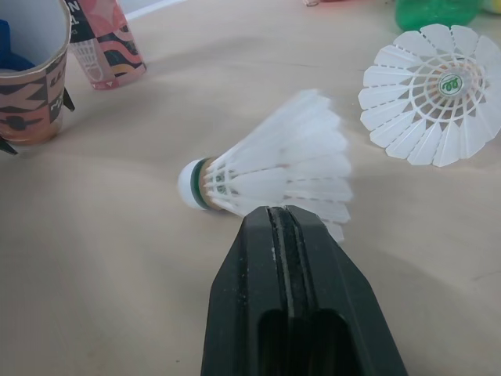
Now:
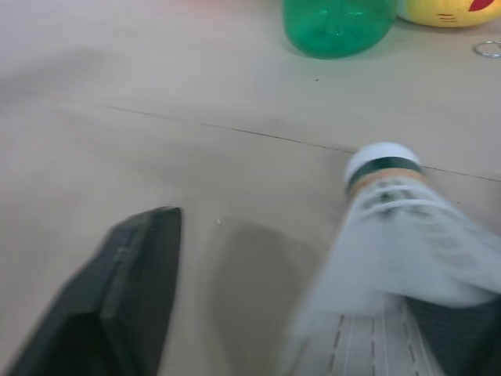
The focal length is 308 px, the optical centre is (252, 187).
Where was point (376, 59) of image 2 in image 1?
[462, 37]
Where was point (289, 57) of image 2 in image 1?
[395, 39]
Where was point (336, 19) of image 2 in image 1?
[434, 10]
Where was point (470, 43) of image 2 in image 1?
out of view
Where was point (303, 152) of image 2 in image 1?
hidden
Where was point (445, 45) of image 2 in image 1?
out of view
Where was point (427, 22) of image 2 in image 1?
out of view
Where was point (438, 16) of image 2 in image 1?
out of view
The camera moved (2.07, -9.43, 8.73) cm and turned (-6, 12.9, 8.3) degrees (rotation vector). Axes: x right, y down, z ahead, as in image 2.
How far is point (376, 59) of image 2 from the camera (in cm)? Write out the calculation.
Match in image 1: (462, 37)
Lens distortion: small
Without the rotation = (462, 37) rotated by (6, -12.9, -8.3) degrees = (358, -9)
Parallax in y = -9 - 59 = -68 px
Pixels from centre = -9 - 187 = -196 px
Depth = (focal length * move down - pixels from centre * move ahead) / parallax = (308 * (-9.43) - (-196) * 8.73) / (-68) = (-2904.44 - (-1711.08)) / (-68) = -1193.36 / (-68) = 17.5 cm
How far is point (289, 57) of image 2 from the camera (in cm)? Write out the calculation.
Match in image 1: (395, 39)
Lens distortion: small
Without the rotation = (395, 39) rotated by (6, -12.9, -8.3) degrees = (299, -5)
Parallax in y = -5 - 57 = -62 px
Pixels from centre = -5 - 187 = -192 px
Depth = (focal length * move down - pixels from centre * move ahead) / parallax = (308 * (-9.43) - (-192) * 8.73) / (-62) = (-2904.44 - (-1676.16)) / (-62) = -1228.28 / (-62) = 19.8 cm
